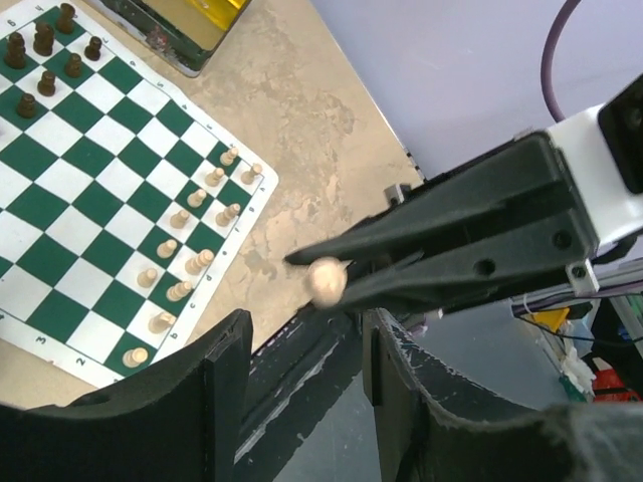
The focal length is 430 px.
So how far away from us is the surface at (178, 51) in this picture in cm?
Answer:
53.0cm.
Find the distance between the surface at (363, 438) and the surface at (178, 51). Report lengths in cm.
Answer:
52.9cm.
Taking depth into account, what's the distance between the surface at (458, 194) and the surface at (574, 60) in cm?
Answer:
57.8cm.
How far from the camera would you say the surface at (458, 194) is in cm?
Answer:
19.0cm.
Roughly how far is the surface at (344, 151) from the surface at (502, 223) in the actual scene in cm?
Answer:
52.8cm.
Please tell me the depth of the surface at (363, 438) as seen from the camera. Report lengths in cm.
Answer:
53.8cm.
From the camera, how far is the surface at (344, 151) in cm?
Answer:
70.0cm.
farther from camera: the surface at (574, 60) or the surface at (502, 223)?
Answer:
The surface at (574, 60).
